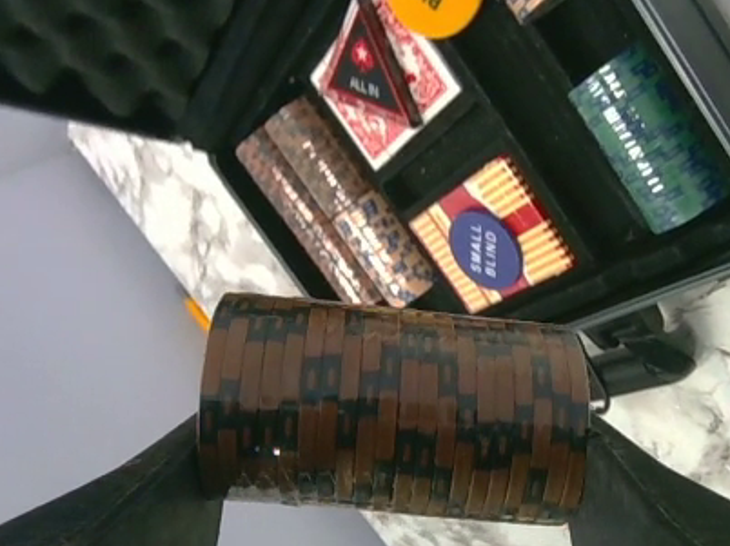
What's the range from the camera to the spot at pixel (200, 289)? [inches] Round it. 30
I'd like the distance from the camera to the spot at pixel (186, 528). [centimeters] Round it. 11
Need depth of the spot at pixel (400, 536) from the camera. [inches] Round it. 29
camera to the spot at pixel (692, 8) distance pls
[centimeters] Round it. 25
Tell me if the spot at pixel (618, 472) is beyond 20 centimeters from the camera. no
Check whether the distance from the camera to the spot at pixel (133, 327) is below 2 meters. yes
